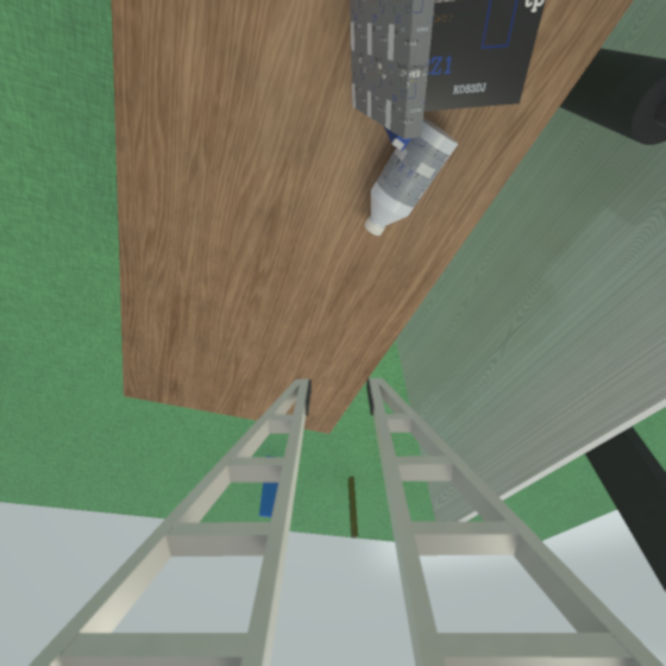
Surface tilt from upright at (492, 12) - 90 degrees
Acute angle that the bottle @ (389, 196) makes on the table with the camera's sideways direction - 62 degrees
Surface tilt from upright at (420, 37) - 76 degrees
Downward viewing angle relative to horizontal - 47 degrees
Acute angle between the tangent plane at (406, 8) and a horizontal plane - 75 degrees
